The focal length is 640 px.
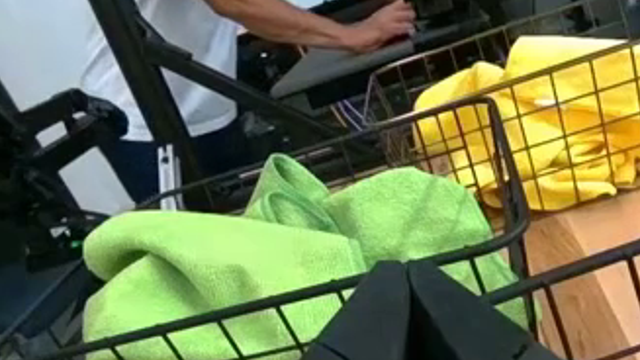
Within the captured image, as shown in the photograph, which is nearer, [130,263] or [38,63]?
[130,263]

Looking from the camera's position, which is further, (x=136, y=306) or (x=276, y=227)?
(x=276, y=227)

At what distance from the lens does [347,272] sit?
353 mm

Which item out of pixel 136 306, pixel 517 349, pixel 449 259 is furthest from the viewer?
pixel 136 306

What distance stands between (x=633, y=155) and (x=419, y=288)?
0.472 meters

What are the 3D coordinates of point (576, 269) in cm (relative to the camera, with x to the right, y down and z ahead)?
(8.8, 3.1, 21.4)

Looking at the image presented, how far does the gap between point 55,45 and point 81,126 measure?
6.659 ft

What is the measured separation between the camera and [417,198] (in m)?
0.429

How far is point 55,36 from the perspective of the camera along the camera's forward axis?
9.189 ft

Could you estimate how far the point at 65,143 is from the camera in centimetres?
95.9

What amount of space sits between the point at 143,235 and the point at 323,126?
1.464 ft

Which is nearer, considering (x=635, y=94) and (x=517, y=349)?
(x=517, y=349)

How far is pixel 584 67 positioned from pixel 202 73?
0.455 metres

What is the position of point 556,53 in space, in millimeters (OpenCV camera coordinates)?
(189, -100, 498)

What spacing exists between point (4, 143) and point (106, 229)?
1.781ft

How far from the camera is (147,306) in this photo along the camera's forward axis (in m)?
0.333

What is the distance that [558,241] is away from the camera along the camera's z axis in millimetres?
467

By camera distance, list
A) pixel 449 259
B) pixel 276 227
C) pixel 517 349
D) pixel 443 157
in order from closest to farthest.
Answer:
pixel 517 349, pixel 449 259, pixel 276 227, pixel 443 157

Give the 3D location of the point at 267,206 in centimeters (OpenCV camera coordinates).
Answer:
(-3.4, 1.8, 42.3)

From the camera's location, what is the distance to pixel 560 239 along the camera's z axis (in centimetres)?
46.9

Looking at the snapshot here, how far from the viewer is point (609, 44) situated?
0.489 meters

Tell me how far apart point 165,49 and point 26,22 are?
2.314m

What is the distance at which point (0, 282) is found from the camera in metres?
2.155
